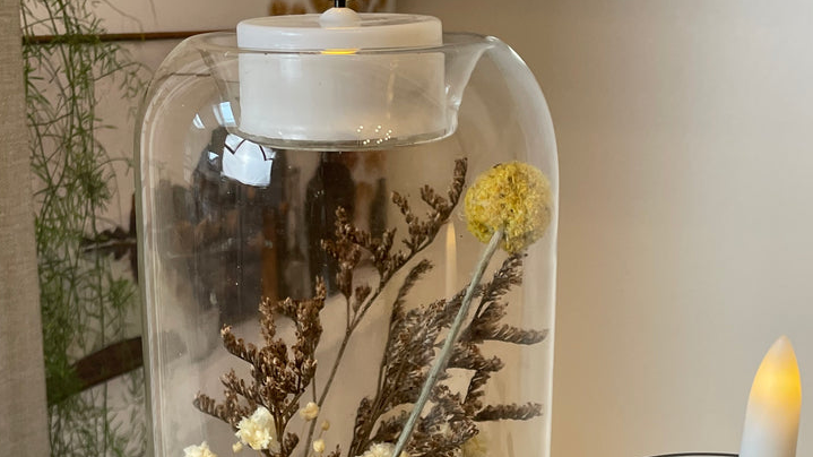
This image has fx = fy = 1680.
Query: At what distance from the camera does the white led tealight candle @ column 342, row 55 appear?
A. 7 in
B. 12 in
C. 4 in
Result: B. 12 in
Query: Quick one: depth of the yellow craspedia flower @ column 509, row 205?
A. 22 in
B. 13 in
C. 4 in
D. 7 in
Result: B. 13 in
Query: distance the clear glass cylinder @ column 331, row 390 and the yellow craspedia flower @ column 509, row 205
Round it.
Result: 2 in.
